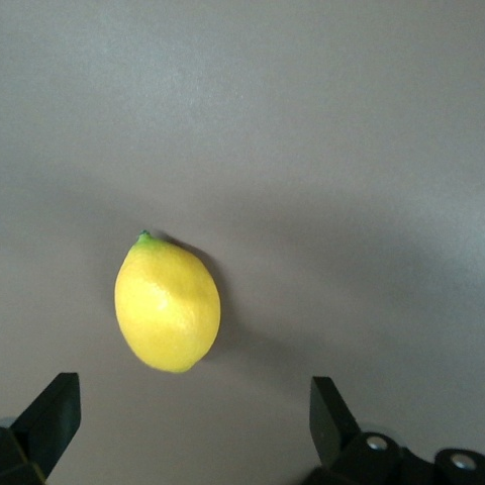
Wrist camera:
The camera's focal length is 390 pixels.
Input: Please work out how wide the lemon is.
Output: I'd estimate 0.069 meters.
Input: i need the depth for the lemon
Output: Its depth is about 0.228 meters.
